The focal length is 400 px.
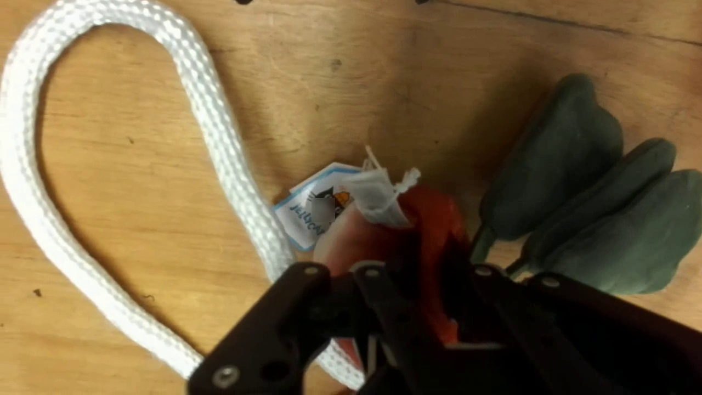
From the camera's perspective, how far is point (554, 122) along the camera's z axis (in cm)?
16.7

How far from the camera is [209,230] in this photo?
0.654ft

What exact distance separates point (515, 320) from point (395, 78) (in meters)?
0.124

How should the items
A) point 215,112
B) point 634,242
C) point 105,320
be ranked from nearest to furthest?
point 634,242, point 215,112, point 105,320

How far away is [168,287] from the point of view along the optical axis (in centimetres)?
20.6

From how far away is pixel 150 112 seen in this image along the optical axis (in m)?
0.183

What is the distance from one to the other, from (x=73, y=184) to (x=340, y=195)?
0.414 ft

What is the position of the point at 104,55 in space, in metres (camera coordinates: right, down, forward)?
(-0.108, -0.063, 0.176)

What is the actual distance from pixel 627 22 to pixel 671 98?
0.044 m

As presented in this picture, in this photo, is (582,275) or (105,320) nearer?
(582,275)

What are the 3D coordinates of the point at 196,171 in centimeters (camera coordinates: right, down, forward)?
(-7.5, -1.4, 19.1)

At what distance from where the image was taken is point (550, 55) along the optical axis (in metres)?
0.186

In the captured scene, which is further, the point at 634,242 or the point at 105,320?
the point at 105,320

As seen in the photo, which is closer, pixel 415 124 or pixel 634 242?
pixel 634 242

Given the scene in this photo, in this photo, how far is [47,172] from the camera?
18.8cm

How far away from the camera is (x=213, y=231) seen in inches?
7.85

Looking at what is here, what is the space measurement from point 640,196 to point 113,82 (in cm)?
22.4

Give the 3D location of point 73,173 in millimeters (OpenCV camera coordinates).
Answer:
(-131, -12, 189)

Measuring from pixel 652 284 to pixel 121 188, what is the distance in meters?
0.240

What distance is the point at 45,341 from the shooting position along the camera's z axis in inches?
8.30

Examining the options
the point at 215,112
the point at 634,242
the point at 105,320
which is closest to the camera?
the point at 634,242

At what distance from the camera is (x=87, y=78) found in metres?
0.178

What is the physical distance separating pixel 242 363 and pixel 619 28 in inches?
8.24
